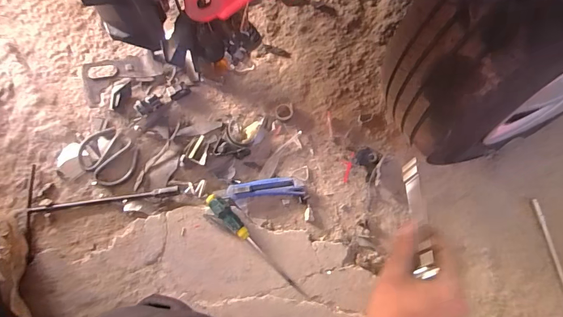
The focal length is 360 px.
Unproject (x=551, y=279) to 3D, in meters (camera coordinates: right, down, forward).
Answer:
(0.532, 0.237, 0.660)

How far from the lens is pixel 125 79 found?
31.89 inches

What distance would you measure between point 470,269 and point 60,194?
0.830m

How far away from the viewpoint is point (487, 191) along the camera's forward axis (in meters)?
0.728

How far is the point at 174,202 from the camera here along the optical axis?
0.726m

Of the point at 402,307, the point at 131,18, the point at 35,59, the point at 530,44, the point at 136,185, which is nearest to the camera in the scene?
the point at 402,307

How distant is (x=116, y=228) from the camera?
0.705 metres

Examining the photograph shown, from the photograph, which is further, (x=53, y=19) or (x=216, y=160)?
(x=53, y=19)

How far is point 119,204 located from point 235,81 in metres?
0.356

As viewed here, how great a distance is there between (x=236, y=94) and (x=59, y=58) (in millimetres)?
415

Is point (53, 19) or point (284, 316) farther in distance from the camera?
point (53, 19)

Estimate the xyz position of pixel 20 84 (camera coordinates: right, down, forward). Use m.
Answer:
(-0.572, -0.162, 0.827)

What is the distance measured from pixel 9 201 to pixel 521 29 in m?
0.903

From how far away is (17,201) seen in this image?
2.429 ft

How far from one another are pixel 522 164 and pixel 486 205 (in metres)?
0.126

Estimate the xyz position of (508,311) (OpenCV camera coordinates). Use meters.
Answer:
(0.436, 0.292, 0.645)

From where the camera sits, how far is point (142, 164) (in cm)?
75.5

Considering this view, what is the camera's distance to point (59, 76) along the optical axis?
33.03 inches

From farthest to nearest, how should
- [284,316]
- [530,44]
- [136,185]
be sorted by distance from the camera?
[136,185]
[284,316]
[530,44]

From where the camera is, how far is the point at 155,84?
822 millimetres

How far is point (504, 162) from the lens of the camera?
0.746 m

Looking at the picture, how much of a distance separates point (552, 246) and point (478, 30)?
1.823ft
